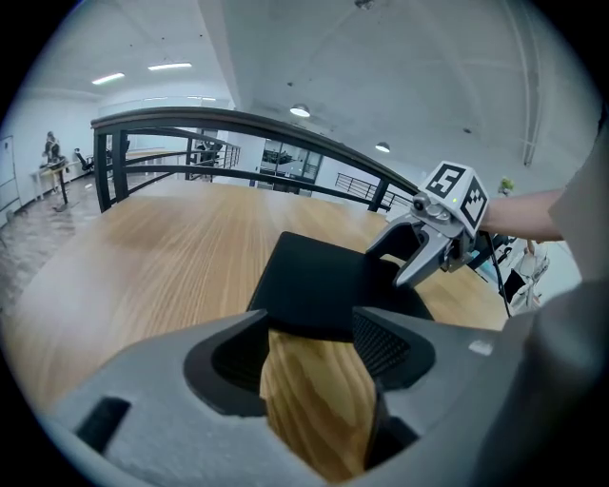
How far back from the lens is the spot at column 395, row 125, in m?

3.619 m.

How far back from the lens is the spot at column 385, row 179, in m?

0.798 m.

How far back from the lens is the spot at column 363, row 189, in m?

6.276 m.

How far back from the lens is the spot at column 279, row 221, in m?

0.298 m.

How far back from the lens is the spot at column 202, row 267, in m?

0.137 m.

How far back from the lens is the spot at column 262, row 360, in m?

0.069 m.

